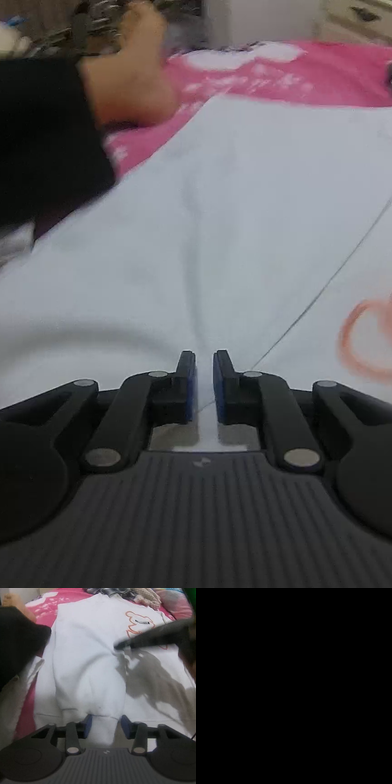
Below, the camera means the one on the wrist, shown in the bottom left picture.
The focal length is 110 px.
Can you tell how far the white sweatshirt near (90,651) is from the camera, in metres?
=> 0.209 m
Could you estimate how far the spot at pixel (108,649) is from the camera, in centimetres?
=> 22.1 cm
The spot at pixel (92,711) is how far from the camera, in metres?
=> 0.150 m
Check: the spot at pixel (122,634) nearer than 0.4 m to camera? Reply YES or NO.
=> YES
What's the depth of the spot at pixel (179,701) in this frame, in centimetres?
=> 19.7 cm
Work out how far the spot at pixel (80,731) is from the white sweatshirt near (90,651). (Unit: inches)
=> 6.2 in
